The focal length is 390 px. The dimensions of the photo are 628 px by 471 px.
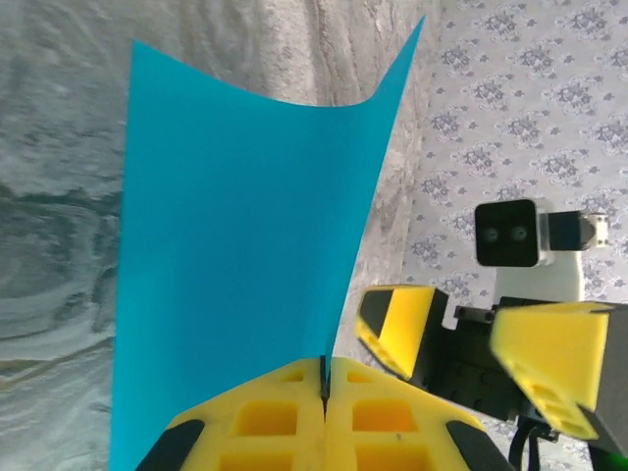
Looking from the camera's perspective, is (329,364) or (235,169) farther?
(235,169)

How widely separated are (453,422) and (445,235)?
0.629m

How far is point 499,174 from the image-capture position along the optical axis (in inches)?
24.90

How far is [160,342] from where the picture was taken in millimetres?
127

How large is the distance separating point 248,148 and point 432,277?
577 millimetres

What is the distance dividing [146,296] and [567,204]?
66.1 centimetres

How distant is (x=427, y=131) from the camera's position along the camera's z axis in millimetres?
670

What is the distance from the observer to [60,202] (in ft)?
0.299

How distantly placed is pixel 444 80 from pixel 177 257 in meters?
0.655

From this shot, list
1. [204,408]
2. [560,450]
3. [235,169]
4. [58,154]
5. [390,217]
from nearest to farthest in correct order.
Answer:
[204,408]
[58,154]
[235,169]
[390,217]
[560,450]

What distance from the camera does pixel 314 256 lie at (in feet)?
0.547

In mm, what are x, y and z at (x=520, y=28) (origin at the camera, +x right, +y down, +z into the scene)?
(330, -339, 623)

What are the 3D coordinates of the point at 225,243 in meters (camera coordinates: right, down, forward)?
(-0.035, 0.003, 0.143)

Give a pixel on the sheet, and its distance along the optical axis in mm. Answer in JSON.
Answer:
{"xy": [235, 256], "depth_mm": 147}

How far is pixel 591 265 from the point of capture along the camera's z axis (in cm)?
58.9

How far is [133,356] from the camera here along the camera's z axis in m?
0.120

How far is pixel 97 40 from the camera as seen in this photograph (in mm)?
93

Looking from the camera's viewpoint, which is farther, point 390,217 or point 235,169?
point 390,217
